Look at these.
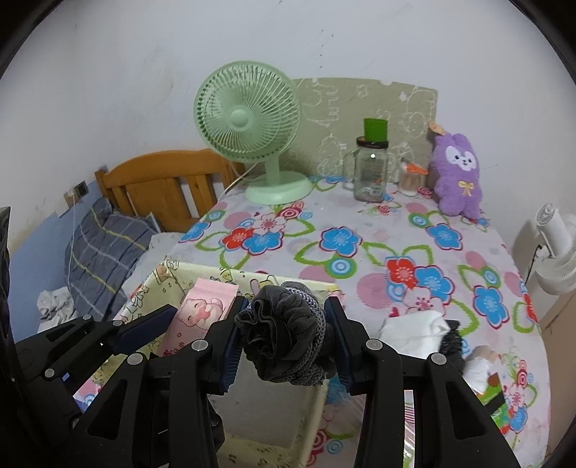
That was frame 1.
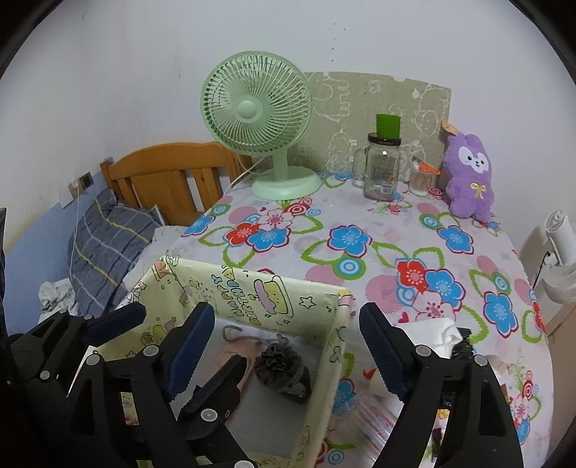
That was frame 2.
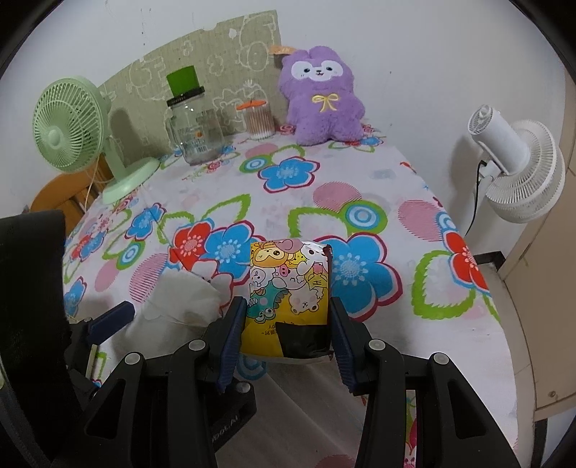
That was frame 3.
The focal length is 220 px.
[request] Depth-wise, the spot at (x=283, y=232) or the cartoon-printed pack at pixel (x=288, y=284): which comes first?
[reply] the cartoon-printed pack at pixel (x=288, y=284)
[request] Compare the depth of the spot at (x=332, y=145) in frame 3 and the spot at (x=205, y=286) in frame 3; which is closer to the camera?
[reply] the spot at (x=205, y=286) in frame 3
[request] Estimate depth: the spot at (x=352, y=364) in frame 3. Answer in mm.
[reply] 69 millimetres
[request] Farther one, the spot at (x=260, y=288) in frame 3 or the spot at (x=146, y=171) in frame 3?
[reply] the spot at (x=146, y=171) in frame 3
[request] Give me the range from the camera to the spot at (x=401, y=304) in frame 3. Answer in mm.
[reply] 142 millimetres
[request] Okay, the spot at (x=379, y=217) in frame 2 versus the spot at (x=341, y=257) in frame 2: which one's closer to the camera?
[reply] the spot at (x=341, y=257) in frame 2
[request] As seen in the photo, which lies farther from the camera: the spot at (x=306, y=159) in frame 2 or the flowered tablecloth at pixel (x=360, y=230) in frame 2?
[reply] the spot at (x=306, y=159) in frame 2
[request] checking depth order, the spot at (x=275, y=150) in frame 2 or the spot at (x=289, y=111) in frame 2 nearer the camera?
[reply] the spot at (x=289, y=111) in frame 2
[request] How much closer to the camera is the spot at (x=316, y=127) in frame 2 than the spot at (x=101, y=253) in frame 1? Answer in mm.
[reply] 174 millimetres
